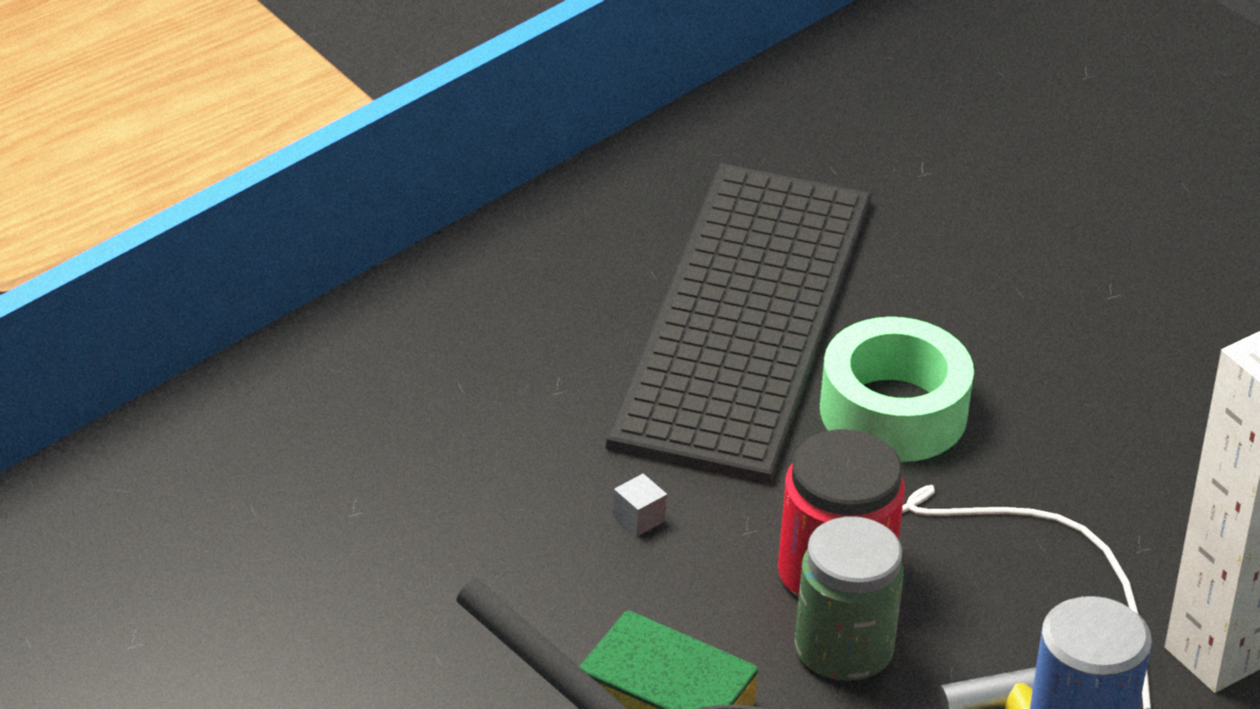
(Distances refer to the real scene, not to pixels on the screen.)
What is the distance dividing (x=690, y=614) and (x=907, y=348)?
1.044ft

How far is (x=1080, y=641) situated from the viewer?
2.307 meters

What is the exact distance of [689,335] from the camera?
118.96 inches

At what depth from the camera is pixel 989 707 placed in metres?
2.732

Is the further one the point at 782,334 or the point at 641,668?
the point at 782,334

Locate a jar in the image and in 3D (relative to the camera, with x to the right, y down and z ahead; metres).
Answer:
(849, 598), at (0.155, 0.173, 2.707)

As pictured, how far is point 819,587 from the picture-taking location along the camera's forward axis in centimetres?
271.5

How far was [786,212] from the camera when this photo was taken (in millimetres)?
3143

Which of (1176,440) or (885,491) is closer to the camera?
(885,491)

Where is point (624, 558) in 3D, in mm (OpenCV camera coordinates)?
(-4, 152, 2853)

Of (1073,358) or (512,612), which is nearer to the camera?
(512,612)

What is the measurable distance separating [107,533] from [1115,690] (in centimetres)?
87.4

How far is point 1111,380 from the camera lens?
302.8 cm

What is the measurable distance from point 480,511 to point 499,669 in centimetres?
16.6

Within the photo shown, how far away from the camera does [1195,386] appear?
3.027m

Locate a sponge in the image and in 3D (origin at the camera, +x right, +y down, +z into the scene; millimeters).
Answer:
(667, 668), at (26, 223, 2716)

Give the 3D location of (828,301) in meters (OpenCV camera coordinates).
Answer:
(0.159, -0.042, 3.064)

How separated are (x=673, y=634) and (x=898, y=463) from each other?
8.16 inches

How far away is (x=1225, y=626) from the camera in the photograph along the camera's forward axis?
8.960 ft
